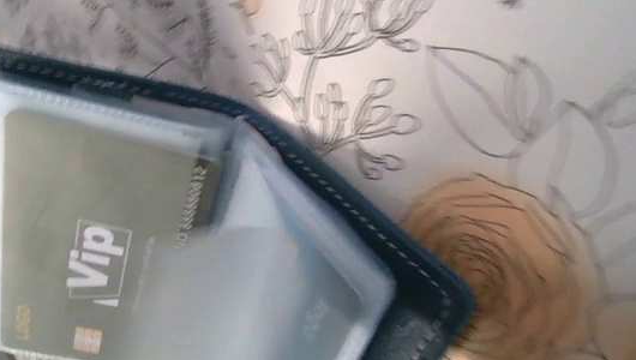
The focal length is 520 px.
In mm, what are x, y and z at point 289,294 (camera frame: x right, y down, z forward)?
(-7, 29, 128)

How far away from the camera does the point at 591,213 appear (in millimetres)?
86

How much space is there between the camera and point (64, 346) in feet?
0.510

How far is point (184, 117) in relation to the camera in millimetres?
132

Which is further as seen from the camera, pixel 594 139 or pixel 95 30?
pixel 95 30

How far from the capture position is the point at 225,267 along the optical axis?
14.3cm

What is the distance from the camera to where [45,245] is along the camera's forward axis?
0.138 meters

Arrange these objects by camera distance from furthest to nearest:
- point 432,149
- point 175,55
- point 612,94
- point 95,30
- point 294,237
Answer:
point 95,30 → point 175,55 → point 294,237 → point 432,149 → point 612,94

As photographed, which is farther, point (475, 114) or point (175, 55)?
point (175, 55)

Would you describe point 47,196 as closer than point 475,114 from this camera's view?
No

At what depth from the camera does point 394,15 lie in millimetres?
108

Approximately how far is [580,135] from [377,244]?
0.044 metres

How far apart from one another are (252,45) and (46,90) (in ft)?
0.177

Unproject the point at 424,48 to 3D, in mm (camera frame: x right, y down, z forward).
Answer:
(20, -25, 103)

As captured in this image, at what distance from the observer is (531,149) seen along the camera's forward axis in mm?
91

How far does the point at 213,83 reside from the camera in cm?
15.2

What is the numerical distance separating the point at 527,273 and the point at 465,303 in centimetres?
1.4

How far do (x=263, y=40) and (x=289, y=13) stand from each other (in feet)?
0.037

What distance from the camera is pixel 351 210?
0.118 m

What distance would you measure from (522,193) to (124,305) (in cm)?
11.6

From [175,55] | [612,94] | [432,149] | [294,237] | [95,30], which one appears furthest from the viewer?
[95,30]

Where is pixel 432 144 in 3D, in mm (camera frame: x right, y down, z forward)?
(22, -7, 104)

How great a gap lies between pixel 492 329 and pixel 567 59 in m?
0.049
